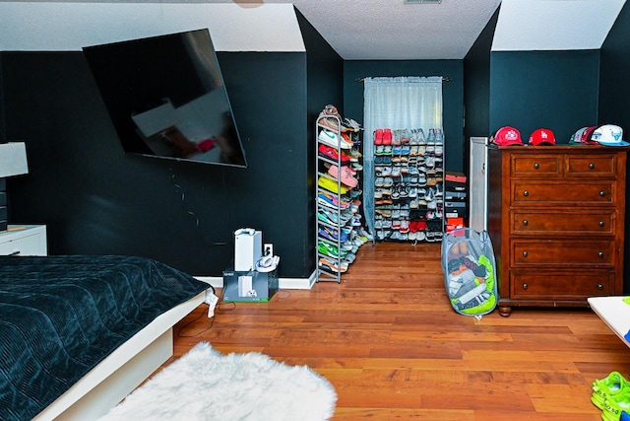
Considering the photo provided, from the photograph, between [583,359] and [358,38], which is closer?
[583,359]

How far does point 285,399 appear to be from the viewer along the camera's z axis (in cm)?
310

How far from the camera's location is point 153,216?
562 centimetres

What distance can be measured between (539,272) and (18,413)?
357 cm

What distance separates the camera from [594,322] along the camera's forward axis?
4387mm

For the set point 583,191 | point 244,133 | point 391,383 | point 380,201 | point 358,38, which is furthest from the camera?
point 380,201

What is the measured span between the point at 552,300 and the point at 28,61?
4726mm

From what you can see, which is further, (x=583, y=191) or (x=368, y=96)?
(x=368, y=96)

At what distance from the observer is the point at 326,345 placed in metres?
3.96

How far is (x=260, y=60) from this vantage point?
535 centimetres

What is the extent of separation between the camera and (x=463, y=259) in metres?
4.84

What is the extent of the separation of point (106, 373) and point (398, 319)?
2.28m

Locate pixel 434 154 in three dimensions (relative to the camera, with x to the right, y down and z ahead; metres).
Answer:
(1.49, -0.70, 7.88)

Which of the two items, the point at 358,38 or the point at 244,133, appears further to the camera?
the point at 358,38

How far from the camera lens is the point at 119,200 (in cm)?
562

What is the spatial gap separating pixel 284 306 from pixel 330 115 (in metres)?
1.76

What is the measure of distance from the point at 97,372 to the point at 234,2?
9.63 ft

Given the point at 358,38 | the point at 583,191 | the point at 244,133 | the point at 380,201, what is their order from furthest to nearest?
the point at 380,201 > the point at 358,38 > the point at 244,133 > the point at 583,191

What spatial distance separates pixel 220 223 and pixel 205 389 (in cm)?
245

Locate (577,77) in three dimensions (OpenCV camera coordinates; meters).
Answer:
(2.15, -1.09, 5.19)

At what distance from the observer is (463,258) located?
4.85 m

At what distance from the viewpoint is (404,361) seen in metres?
3.68

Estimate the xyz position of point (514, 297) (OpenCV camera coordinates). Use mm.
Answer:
(1450, 630, 4613)
